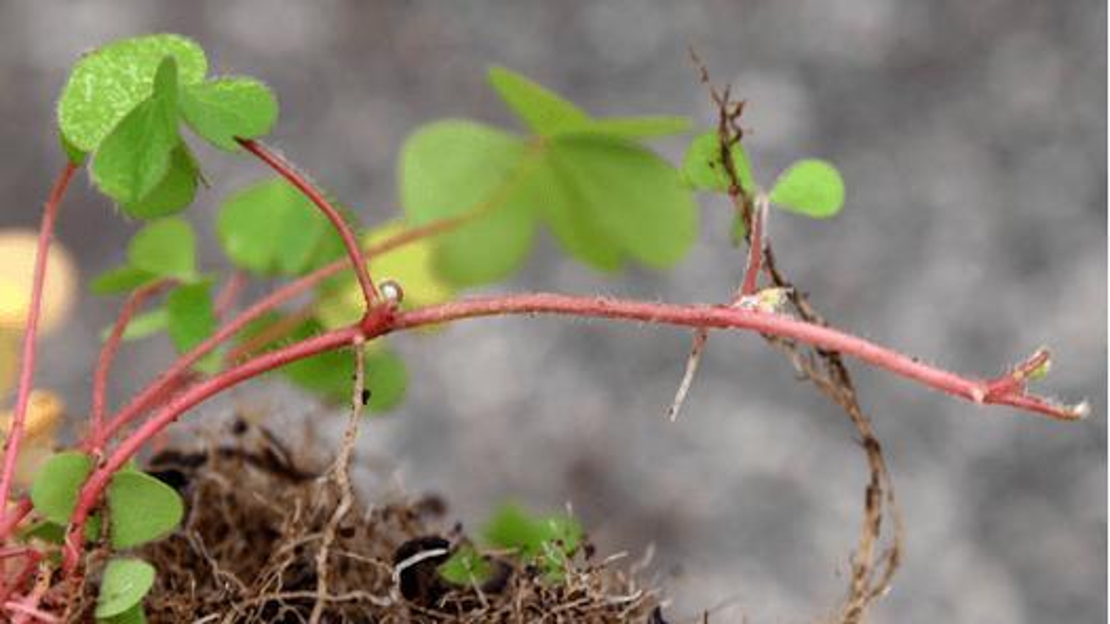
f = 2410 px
### At what distance from the camera does the tiny green sprout at (537, 538) appear? In centimetres, please.
19.8

### What's the distance from my viewpoint to the pink stem at (570, 310)? In centimetres, please.
15.9

### At what distance from the camera does the surface at (252, 515) appear? In centimetres, please.
19.6

### Where along the depth axis is the surface at (100, 133), counting from the camera? In centimetres, please.
16.9

### What's the depth to the surface at (767, 302)? In centimetres, please.
16.0

### Give the depth of the surface at (486, 211) relative to the camera. In centimetres, please.
22.4

